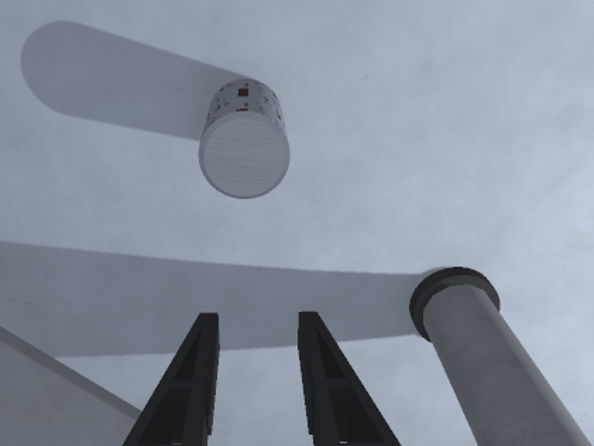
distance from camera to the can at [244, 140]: 0.388 metres
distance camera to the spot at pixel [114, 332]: 0.595 metres
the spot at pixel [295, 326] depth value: 0.609 metres
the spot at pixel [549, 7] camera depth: 0.486 metres
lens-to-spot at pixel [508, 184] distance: 0.554 metres
